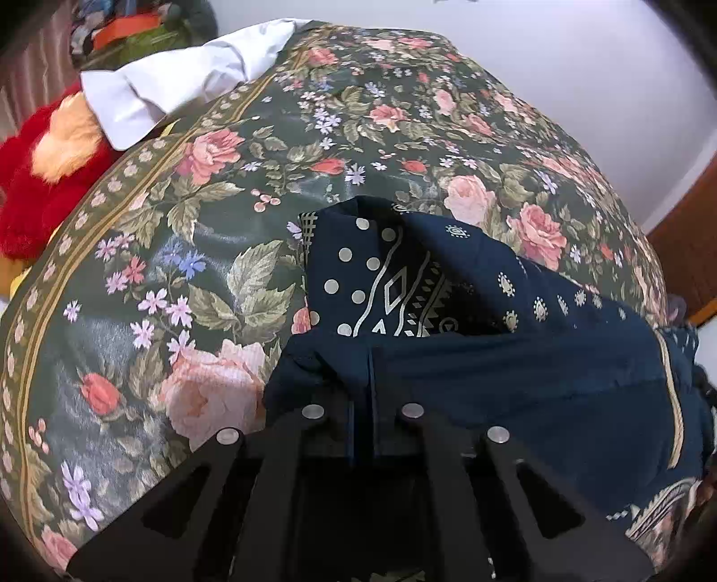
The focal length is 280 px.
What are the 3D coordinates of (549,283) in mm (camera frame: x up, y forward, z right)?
(3, 130, 108)

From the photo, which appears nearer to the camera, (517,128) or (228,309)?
(228,309)

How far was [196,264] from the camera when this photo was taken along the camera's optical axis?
4.82 inches

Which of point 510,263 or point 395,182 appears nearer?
point 510,263

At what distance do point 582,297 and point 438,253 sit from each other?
107mm

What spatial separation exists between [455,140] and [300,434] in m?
0.276

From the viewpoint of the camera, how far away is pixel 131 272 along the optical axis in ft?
0.335

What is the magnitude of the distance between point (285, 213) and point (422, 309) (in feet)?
0.319

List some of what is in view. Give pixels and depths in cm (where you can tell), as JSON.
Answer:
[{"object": "floral bedspread", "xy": [215, 250], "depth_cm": 13.0}, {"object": "navy blue patterned cotton garment", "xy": [515, 371]}]

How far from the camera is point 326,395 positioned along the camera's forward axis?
8.9cm

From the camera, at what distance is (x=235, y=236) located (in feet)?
0.449

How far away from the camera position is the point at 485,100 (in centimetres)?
36.4

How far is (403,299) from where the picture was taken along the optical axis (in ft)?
0.498

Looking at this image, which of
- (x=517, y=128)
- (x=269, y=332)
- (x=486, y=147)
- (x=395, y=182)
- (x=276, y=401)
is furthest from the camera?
(x=517, y=128)

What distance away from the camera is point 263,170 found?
16.2 cm

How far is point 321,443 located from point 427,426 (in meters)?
0.030

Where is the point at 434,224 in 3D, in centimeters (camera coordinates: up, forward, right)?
(3.1, 12.8, 3.6)

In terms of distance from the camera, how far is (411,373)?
0.379ft
